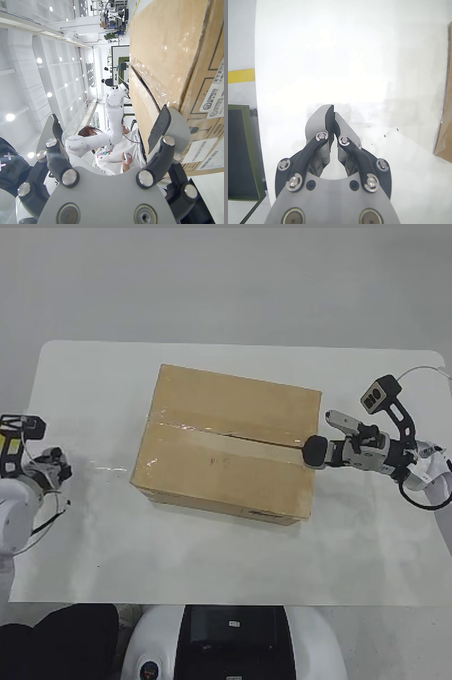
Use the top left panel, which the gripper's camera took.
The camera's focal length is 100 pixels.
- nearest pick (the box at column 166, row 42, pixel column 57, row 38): box at column 166, row 42
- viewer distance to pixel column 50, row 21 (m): 4.61
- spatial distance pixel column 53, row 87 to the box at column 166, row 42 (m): 5.94
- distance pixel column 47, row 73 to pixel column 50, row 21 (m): 2.71
